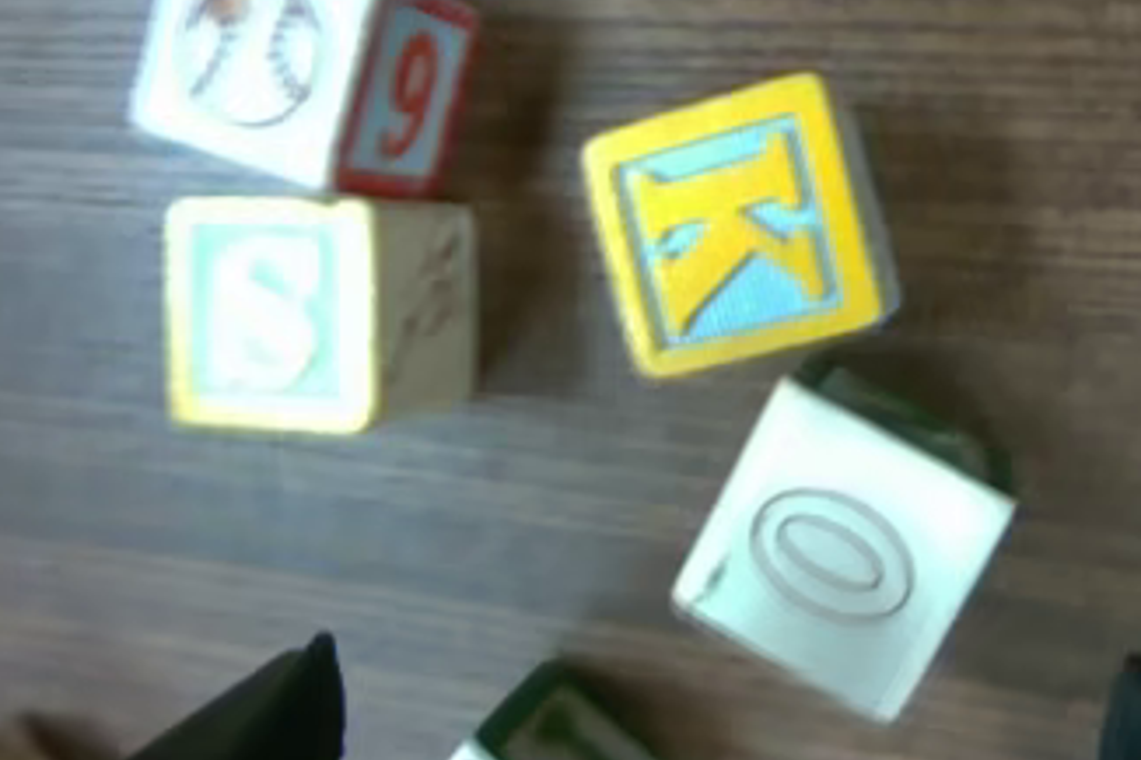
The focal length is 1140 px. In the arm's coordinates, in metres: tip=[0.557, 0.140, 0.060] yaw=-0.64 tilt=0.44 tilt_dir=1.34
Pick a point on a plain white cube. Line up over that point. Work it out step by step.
Plain white cube: at (852, 534)
Spot straight below the gripper: (784, 579)
Gap right in the image: about 0.008 m
Gap up in the image: about 0.006 m
Image right, in the arm's axes = (cos(yaw), sin(yaw)) = (cos(-0.64), sin(-0.64)) = (0.802, -0.597)
Image up, in the arm's axes = (-sin(yaw), cos(yaw)) = (0.597, 0.802)
Move = gap right * image right + gap up * image up = 0.008 * (0.802, -0.597) + 0.006 * (0.597, 0.802) = (0.010, 0.000) m
Goal = tip + move = (0.557, 0.140) + (0.010, 0.000) = (0.567, 0.140) m
Length of the move = sqrt(0.010^2 + 0.000^2) = 0.010 m
Lined up already (within 0.02 m)? 0.010 < 0.02, so yes
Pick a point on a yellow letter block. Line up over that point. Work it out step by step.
Yellow letter block: at (736, 204)
Spot straight below the gripper: (784, 579)
Gap right in the image: about -0.006 m
Gap up in the image: about 0.043 m
Image right, in the arm's axes = (cos(yaw), sin(yaw)) = (cos(-0.64), sin(-0.64)) = (0.802, -0.597)
Image up, in the arm's axes = (-sin(yaw), cos(yaw)) = (0.597, 0.802)
Move = gap right * image right + gap up * image up = -0.006 * (0.802, -0.597) + 0.043 * (0.597, 0.802) = (0.021, 0.038) m
Goal = tip + move = (0.557, 0.140) + (0.021, 0.038) = (0.578, 0.178) m
Length of the move = sqrt(0.021^2 + 0.038^2) = 0.043 m
Lined up already (within 0.02 m)? 0.043 >= 0.02, so no
